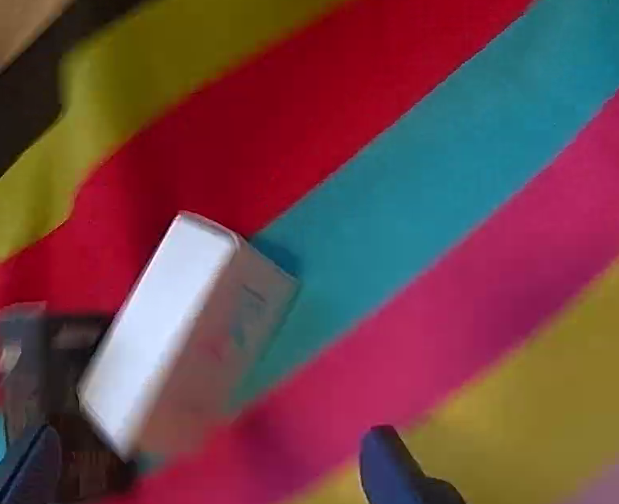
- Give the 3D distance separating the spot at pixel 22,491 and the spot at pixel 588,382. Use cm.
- About 15.4 cm.
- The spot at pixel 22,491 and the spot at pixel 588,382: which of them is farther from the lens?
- The spot at pixel 588,382.
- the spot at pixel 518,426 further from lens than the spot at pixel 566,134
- No.
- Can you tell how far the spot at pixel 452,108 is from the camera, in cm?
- About 19.5 cm.
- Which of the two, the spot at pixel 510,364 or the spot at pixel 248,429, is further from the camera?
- The spot at pixel 248,429.
